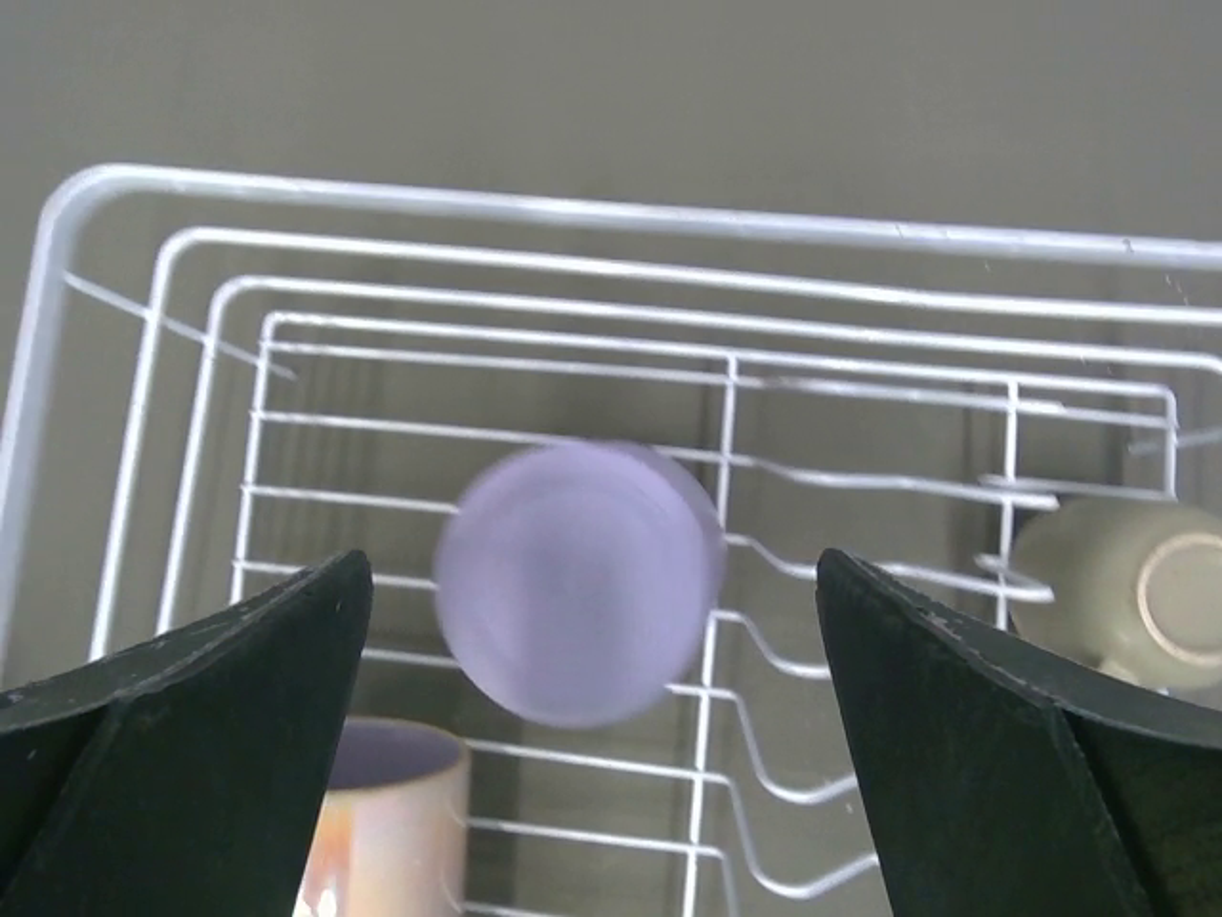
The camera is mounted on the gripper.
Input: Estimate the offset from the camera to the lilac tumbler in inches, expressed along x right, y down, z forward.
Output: -0.3, 0.8, 6.2
